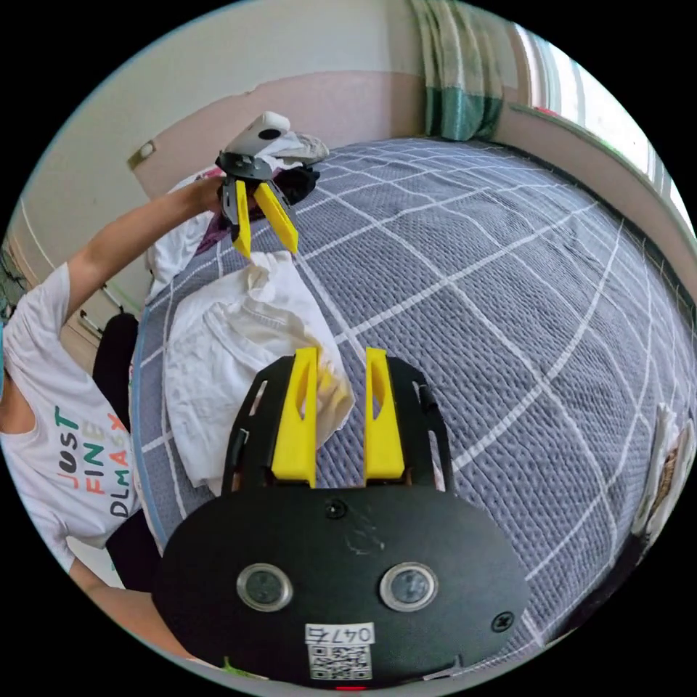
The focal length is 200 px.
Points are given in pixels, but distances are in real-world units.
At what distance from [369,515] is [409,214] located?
0.408 meters

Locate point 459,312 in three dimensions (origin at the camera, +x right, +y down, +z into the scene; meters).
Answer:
(0.126, -0.047, 0.213)

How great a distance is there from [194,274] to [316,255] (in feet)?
0.963

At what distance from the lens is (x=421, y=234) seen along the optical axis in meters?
0.279

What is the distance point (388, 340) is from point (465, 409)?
103mm

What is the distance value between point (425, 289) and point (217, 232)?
0.503 metres

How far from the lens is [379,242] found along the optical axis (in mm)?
284

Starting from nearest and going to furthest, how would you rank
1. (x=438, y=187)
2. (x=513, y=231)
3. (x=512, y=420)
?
(x=512, y=420), (x=513, y=231), (x=438, y=187)

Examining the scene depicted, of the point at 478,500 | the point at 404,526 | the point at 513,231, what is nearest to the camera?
the point at 404,526

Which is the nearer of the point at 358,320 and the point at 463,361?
the point at 463,361

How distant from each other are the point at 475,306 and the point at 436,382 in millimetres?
112

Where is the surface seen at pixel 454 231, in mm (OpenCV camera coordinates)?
(169, -199, 274)

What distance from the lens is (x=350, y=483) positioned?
15.8 centimetres

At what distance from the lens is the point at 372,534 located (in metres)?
0.039

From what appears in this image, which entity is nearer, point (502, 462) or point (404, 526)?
point (404, 526)

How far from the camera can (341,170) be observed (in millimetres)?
501

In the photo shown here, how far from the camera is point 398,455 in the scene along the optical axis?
6.4cm

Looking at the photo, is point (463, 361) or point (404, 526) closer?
point (404, 526)

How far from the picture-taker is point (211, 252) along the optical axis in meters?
0.377

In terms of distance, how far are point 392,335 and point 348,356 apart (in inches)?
2.08

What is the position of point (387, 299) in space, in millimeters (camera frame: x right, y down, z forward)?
(43, -64, 235)

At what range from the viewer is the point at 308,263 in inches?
11.33

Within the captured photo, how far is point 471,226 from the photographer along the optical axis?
27.5cm
